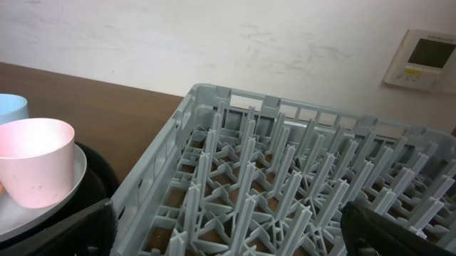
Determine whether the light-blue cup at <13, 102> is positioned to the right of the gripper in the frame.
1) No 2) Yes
1
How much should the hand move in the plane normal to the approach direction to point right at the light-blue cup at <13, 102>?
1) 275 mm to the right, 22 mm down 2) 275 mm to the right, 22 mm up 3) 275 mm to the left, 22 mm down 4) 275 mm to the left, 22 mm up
3
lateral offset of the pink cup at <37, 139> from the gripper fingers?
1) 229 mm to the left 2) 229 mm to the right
1
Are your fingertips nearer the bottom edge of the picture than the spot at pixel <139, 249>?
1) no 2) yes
1
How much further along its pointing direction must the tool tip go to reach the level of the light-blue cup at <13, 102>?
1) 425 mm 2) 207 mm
2
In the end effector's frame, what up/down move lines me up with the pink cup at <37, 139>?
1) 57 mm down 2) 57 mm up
1
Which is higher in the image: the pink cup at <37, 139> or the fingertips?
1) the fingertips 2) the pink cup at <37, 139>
2
